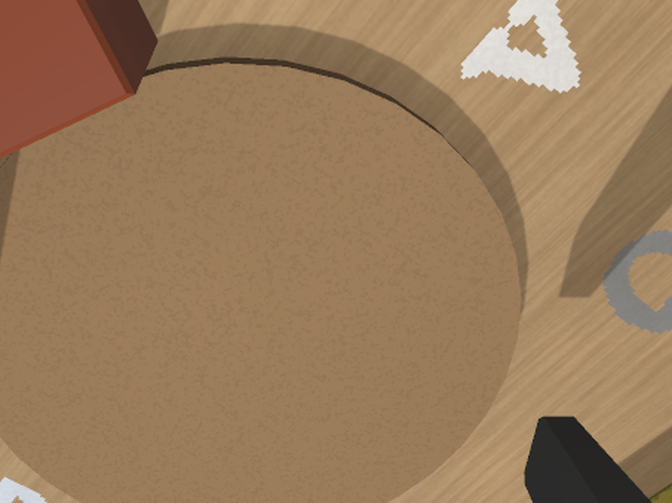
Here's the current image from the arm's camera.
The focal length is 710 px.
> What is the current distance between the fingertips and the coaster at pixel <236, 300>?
Around 1 in.
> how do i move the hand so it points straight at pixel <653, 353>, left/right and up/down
Right by 3 in, up by 0 in.
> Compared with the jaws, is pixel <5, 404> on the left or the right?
Left.
